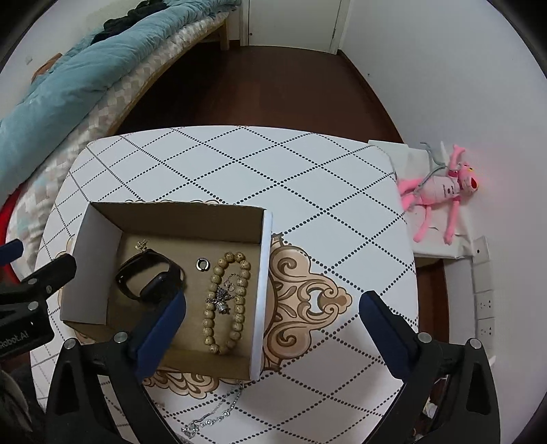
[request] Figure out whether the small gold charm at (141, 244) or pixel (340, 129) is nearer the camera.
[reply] small gold charm at (141, 244)
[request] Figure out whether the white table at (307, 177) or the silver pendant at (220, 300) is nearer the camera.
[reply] silver pendant
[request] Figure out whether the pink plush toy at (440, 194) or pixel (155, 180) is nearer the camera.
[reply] pixel (155, 180)
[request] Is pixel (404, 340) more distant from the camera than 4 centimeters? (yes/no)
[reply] Yes.
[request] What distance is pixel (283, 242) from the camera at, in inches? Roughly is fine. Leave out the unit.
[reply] 8
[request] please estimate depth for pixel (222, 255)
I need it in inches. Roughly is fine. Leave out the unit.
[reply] 8
